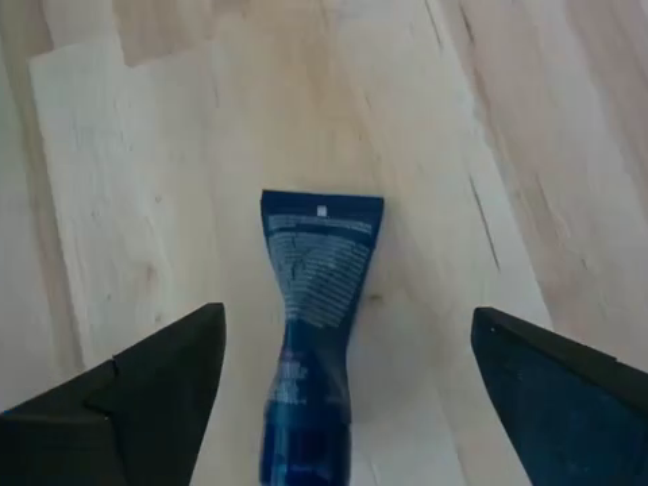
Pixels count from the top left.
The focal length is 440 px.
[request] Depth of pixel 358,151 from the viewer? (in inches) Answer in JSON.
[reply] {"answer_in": 7.0}
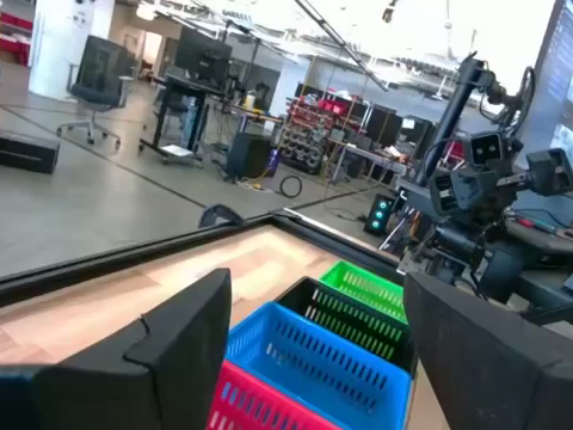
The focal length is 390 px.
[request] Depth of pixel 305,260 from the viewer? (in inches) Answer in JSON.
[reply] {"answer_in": 26.3}
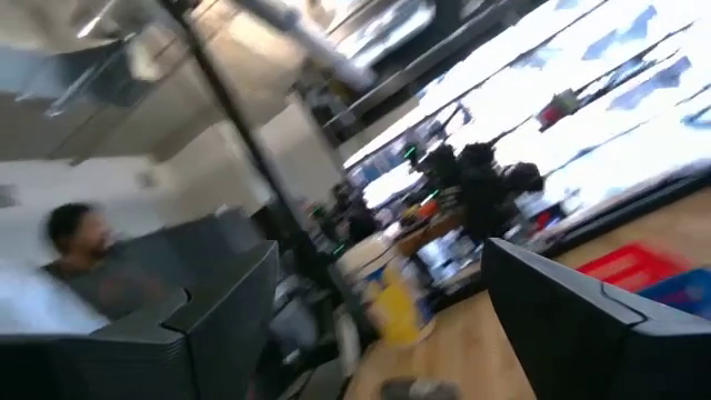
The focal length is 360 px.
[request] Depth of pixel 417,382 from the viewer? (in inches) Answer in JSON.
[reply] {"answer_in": 21.7}
